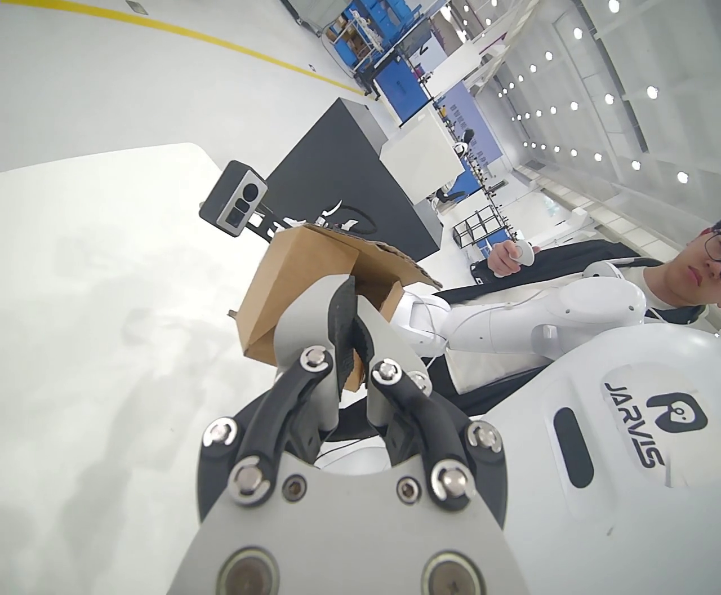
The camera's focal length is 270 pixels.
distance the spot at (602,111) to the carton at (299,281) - 761 cm
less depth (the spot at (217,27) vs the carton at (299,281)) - the carton at (299,281)
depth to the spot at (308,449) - 8 cm
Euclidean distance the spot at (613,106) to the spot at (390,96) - 425 cm
